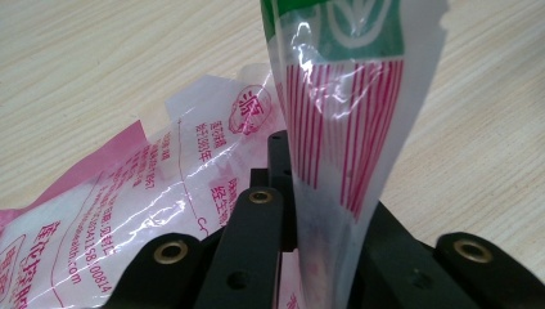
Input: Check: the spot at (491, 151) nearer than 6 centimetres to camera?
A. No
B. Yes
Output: A
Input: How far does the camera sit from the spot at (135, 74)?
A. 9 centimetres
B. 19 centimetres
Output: B
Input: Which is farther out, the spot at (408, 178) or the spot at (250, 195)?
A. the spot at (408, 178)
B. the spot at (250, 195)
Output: A
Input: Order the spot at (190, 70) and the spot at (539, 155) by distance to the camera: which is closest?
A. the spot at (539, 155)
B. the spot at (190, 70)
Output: A
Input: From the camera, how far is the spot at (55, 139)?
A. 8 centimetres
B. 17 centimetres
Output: B
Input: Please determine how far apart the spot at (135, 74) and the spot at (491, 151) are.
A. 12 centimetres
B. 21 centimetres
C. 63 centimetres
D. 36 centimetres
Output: B
